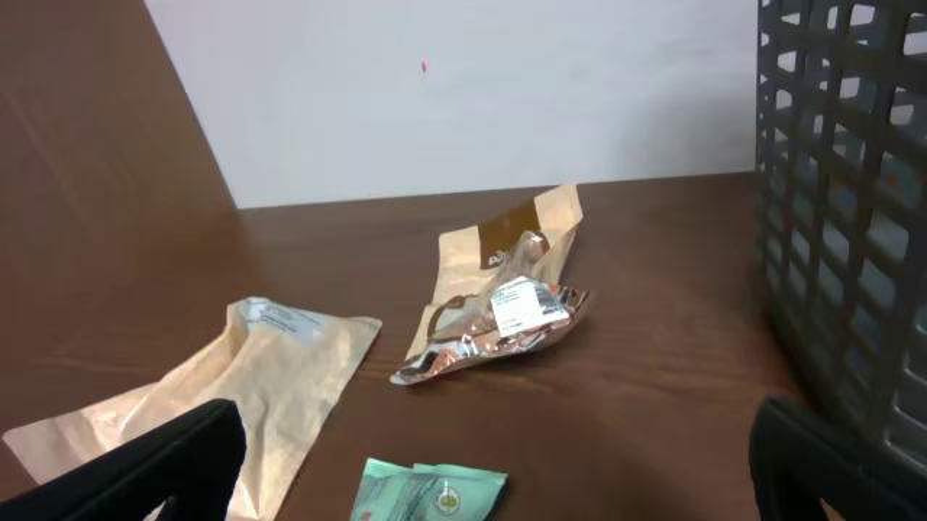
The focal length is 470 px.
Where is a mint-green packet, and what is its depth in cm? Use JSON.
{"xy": [426, 492], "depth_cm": 23.2}
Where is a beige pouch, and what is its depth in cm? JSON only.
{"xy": [278, 363], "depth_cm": 34.8}
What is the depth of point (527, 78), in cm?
55.9
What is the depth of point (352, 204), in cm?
68.0
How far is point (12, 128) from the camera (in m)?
0.46
